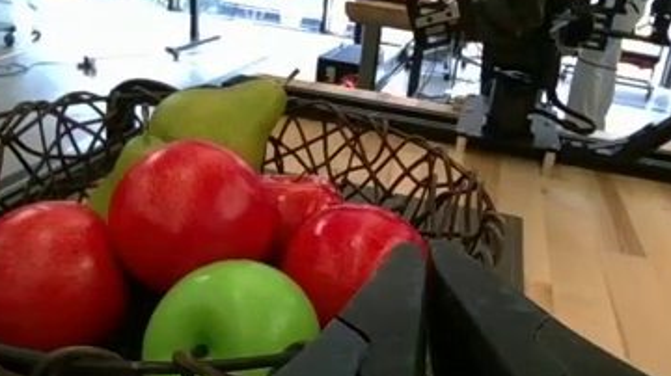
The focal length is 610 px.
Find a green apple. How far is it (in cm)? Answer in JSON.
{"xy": [235, 309], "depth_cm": 26.0}
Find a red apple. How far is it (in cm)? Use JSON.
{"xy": [40, 282], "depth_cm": 28.3}
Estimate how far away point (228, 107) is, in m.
0.40
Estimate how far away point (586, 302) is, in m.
0.45
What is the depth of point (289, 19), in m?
4.15
